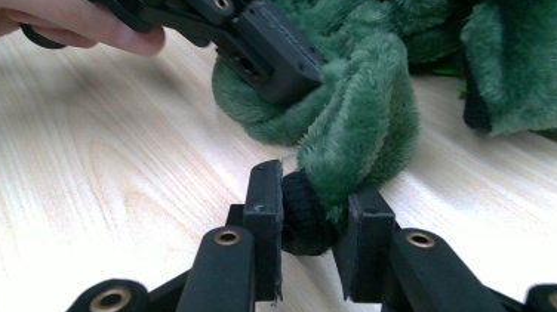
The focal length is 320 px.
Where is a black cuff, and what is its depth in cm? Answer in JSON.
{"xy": [305, 210], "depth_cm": 8.4}
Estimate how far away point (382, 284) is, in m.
0.073
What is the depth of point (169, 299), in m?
0.062
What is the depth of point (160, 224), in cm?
14.1
